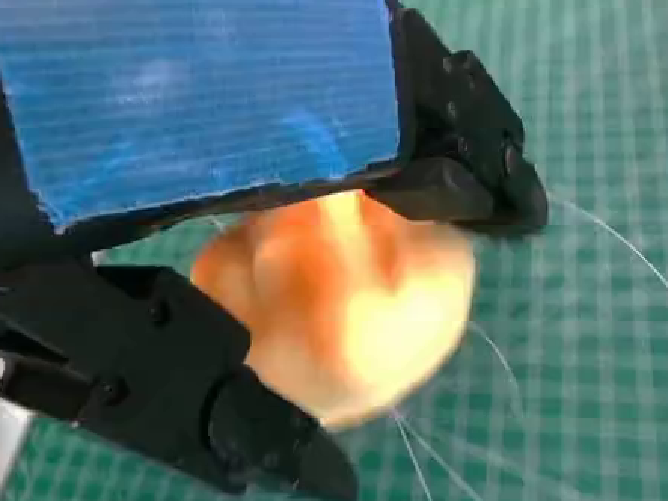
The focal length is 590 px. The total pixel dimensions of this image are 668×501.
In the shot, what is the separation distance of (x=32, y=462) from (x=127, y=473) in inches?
1.44

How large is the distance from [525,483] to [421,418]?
0.032 meters

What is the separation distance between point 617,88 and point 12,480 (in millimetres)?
242

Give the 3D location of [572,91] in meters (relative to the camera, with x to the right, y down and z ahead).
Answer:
(0.086, -0.057, 0.209)

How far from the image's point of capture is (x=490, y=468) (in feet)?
0.491

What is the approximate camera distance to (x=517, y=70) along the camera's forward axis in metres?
0.222

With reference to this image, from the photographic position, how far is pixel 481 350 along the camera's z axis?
0.168 m

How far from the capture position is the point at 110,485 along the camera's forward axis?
0.593 feet

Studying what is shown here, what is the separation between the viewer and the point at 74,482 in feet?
0.607

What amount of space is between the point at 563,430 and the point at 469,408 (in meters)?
0.025

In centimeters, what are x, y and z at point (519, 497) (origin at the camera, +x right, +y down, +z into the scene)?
(4.7, 6.2, 14.4)

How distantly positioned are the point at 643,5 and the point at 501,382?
0.161 m

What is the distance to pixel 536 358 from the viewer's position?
0.161 meters

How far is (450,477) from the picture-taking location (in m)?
0.151

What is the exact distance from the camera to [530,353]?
6.41 inches

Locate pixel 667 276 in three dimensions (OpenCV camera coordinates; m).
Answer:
(0.095, 0.007, 0.162)

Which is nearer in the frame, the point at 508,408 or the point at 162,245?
the point at 508,408

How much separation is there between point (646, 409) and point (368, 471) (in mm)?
75

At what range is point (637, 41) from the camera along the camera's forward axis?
0.212 m
